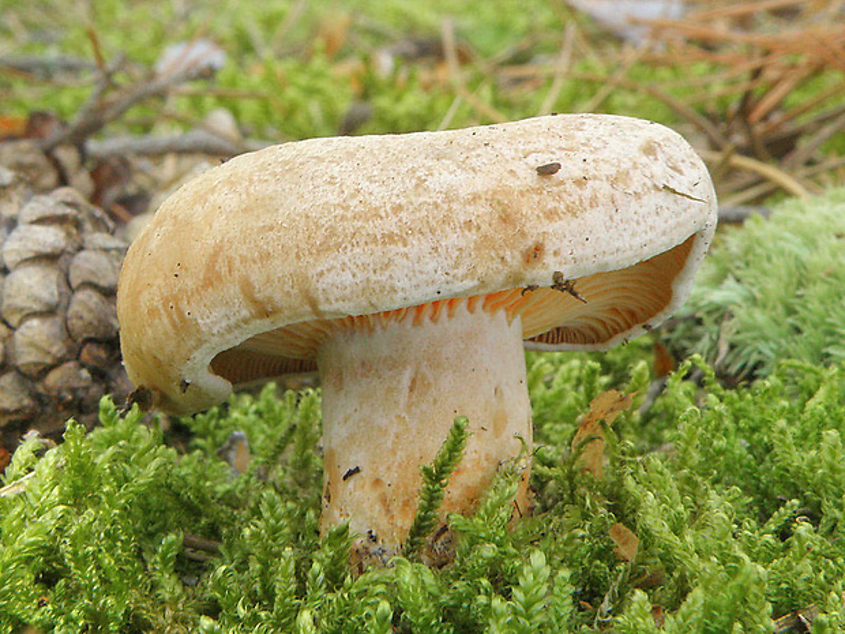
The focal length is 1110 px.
Question: Need the mushroom near (412, 287)'s length.
Answer: 3.4 in.

Question: Depth to the mushroom near (412, 287), please.
Answer: 5.8 in.

Question: how far away is the moss sprig near (436, 486) from the dry leaf near (594, 430)
Answer: 1.4 in.

Question: Can you tell how far the moss sprig near (436, 486) is from the camera?
Answer: 6.6 in.

